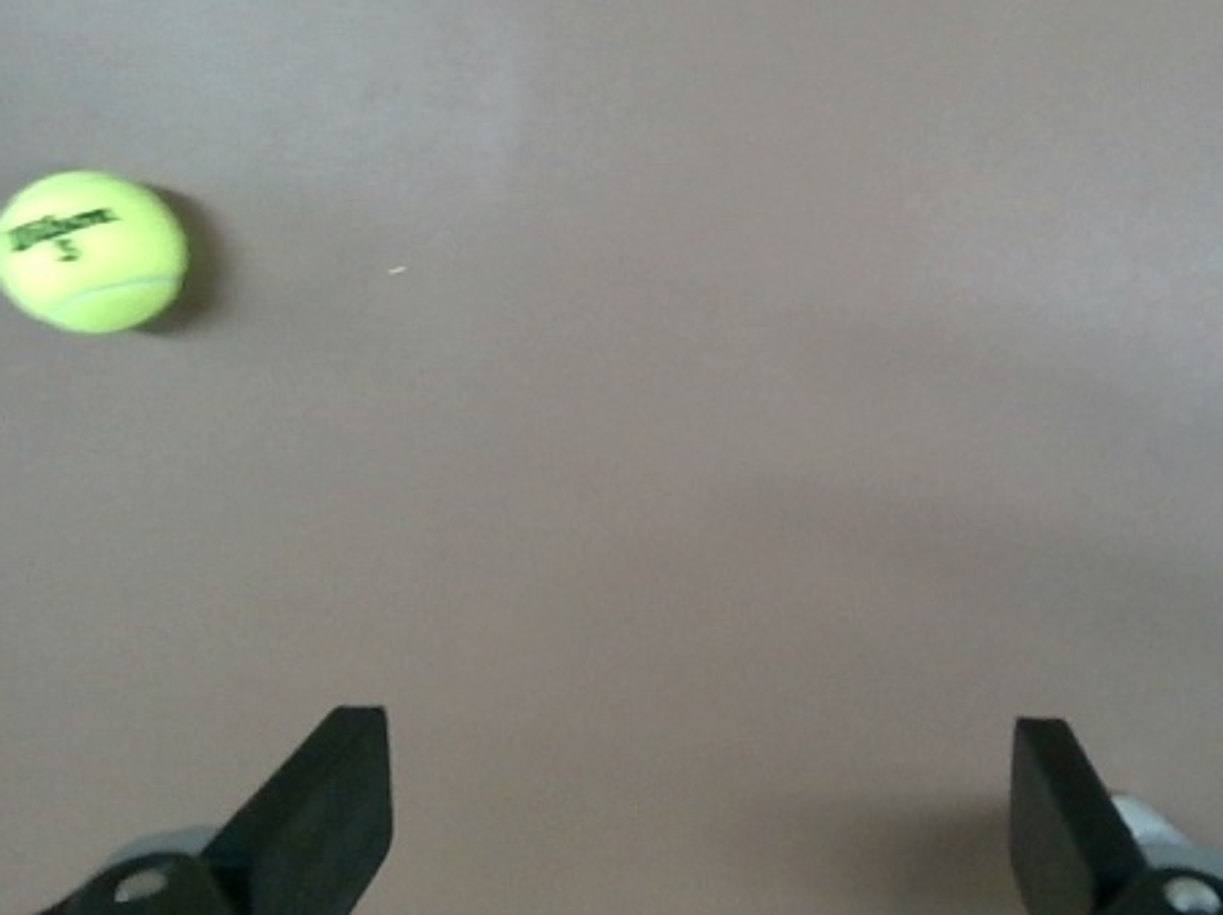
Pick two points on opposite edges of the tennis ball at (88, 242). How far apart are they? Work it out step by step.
Actual size ≈ 6.6 cm
Edges: (88, 172), (88, 330)
Size in pixels = 330 - 172 = 158 px
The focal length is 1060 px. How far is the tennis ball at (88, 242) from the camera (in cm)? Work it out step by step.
Distance from the camera = focal length * actual size / size in pixels = 1060 * 6.6 / 158 = 44.3 cm
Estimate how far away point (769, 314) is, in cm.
51.3
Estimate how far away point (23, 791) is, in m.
0.522
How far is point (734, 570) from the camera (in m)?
0.533
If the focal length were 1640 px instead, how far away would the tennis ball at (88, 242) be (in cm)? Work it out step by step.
Distance from the camera = focal length * actual size / size in pixels = 1640 * 6.6 / 158 = 68.5 cm
